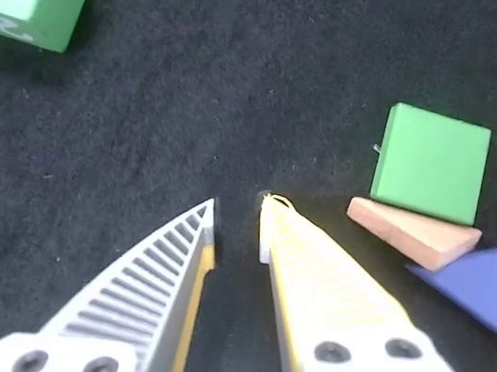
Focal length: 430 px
What would you say the width of the tan triangle near [416, 234] is? Tell me briefly.
Answer:
The width of the tan triangle near [416, 234] is 1.4 cm.
How long is the tan triangle near [416, 234], as best you can tell? Answer in a sentence.
Answer:
In the real world, the longest dimension of the tan triangle near [416, 234] is about 3.5 cm.
In this picture, how far from the camera is the green square near [430, 163]? Answer in a sentence.
Answer:
Judging by eye, the green square near [430, 163] is 14.4 cm from the camera.
